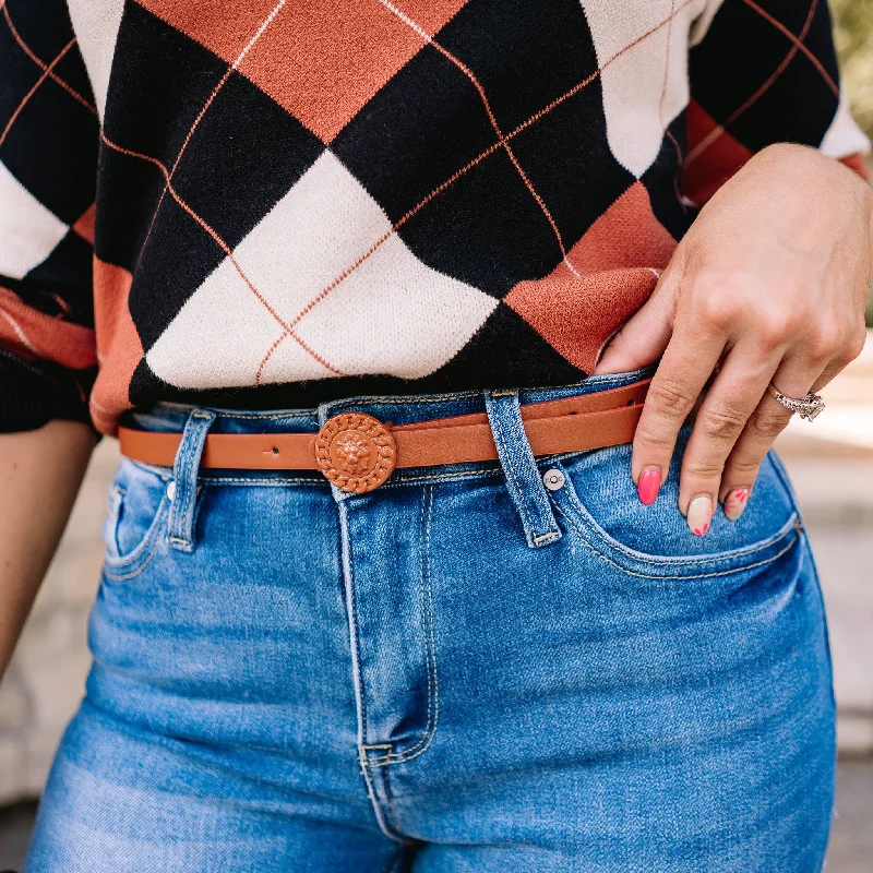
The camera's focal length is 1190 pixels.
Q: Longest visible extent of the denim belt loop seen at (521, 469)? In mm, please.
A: 73 mm
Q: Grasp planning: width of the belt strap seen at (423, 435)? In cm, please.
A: 2.0 cm
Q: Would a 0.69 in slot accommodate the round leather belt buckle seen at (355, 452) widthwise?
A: Nope
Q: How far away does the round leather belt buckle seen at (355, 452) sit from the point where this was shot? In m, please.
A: 0.538 m
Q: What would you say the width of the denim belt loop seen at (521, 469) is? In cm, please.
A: 1.6 cm
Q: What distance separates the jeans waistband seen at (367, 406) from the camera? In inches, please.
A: 21.6 in
